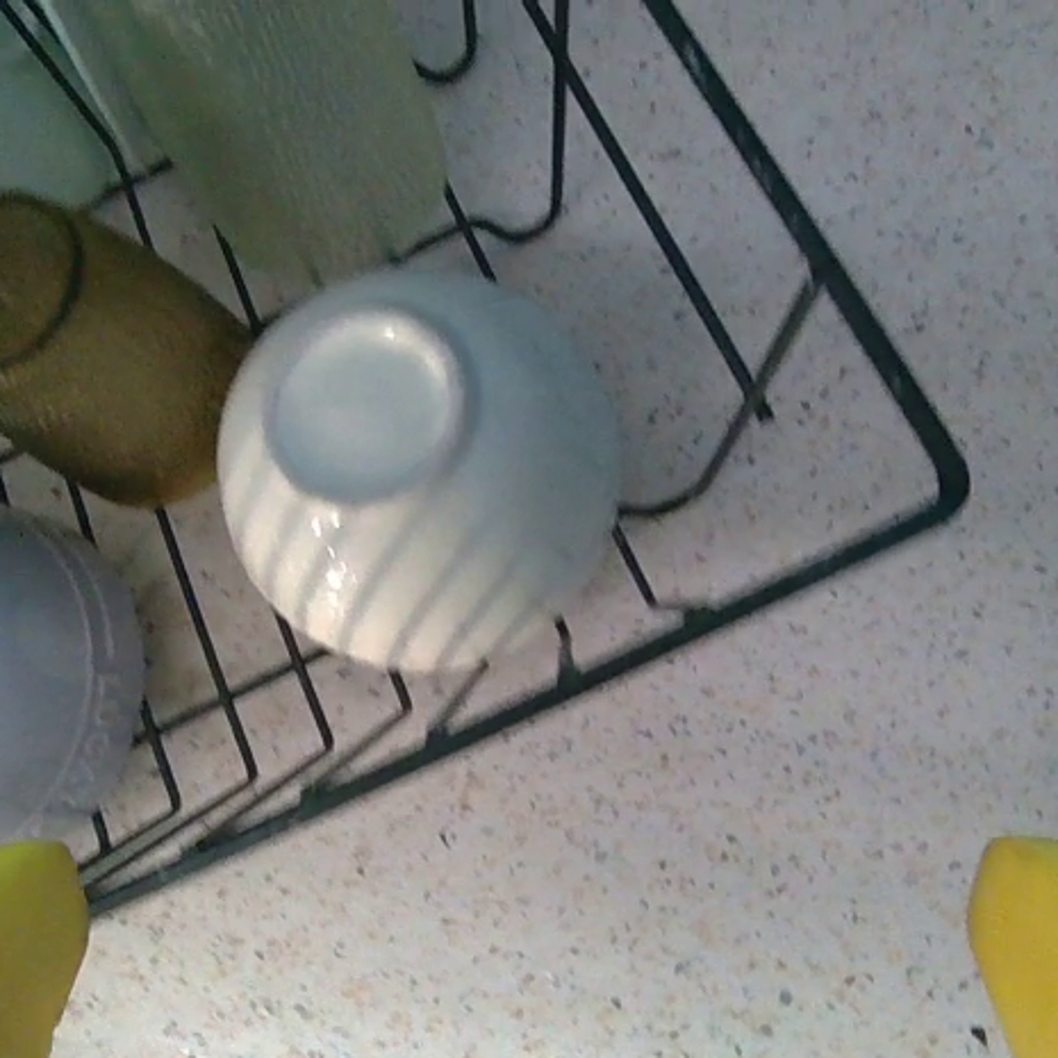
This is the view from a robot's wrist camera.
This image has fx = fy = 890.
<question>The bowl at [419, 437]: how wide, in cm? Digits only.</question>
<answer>10.0</answer>
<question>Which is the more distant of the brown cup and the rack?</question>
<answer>rack</answer>
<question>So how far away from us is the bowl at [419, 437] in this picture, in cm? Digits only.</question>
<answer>19.6</answer>
